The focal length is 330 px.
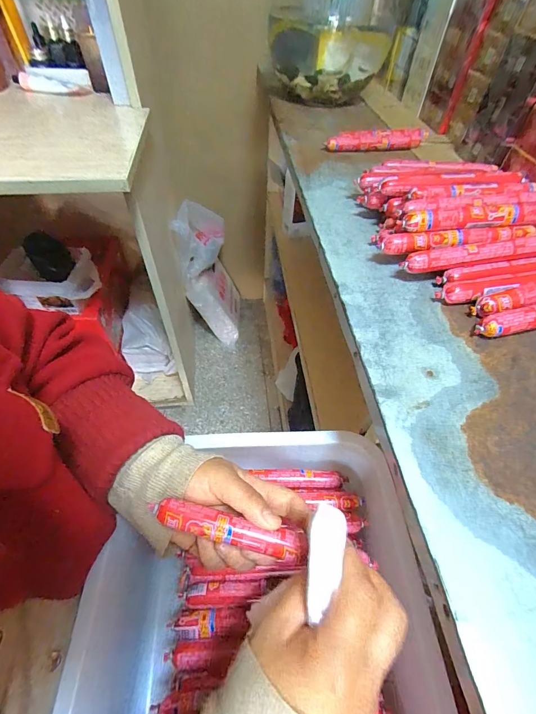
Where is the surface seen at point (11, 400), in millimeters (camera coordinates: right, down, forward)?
(-151, 25, 196)

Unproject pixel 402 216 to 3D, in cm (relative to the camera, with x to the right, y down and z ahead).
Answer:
(13.2, -13.7, 32.2)

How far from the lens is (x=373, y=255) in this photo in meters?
0.350

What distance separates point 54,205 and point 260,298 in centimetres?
77.6

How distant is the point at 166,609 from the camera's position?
1.087 ft

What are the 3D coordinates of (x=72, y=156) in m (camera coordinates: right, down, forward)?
(-0.303, -0.311, 0.512)

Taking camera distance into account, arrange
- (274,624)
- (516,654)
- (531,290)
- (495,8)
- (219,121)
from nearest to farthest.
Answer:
(516,654), (274,624), (531,290), (495,8), (219,121)

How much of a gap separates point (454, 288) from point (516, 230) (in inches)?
4.13

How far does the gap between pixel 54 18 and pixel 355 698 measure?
1105 mm

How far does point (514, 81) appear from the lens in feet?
1.491

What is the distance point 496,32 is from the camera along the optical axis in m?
0.485

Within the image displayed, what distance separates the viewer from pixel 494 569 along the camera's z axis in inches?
7.01

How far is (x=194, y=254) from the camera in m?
1.034

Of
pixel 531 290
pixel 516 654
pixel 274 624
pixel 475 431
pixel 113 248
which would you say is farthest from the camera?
pixel 113 248

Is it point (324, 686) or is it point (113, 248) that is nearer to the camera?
point (324, 686)

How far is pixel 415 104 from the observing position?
0.675 meters

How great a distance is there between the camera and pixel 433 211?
0.317 meters

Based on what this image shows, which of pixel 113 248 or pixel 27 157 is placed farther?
pixel 113 248

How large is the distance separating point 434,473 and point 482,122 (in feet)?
1.911

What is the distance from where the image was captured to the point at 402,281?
12.92 inches

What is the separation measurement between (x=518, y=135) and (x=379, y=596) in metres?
0.576

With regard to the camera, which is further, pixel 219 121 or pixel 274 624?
pixel 219 121

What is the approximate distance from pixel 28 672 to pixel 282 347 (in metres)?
1.114
